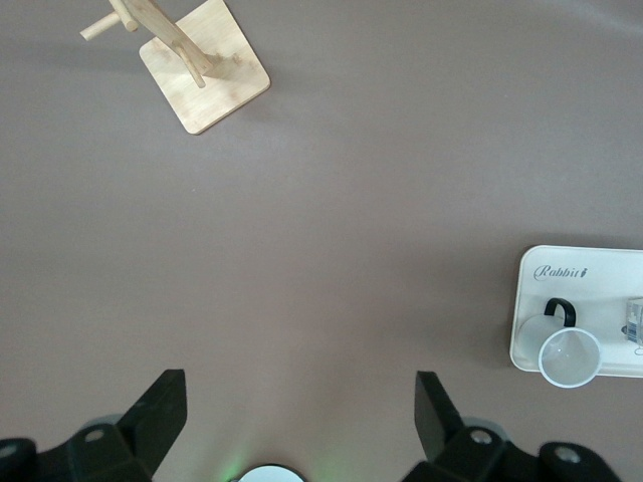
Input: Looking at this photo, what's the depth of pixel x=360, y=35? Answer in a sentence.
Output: Seen from the camera, pixel x=360, y=35 lies at a depth of 24.2 inches.
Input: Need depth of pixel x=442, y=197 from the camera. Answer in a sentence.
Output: The estimated depth of pixel x=442, y=197 from the camera is 25.3 inches.
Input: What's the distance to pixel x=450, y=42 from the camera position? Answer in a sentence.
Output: The distance between the lens and pixel x=450, y=42 is 24.0 inches.
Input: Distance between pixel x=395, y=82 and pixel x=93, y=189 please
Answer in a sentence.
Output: The distance separating pixel x=395, y=82 and pixel x=93, y=189 is roughly 21.2 inches.
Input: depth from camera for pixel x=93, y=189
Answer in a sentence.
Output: From the viewpoint of this photo, pixel x=93, y=189 is 26.1 inches away.
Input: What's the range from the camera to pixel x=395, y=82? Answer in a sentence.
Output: Measured from the camera, pixel x=395, y=82 is 24.5 inches away.
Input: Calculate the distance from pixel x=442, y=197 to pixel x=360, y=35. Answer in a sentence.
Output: Pixel x=360, y=35 lies at a distance from pixel x=442, y=197 of about 11.4 inches.
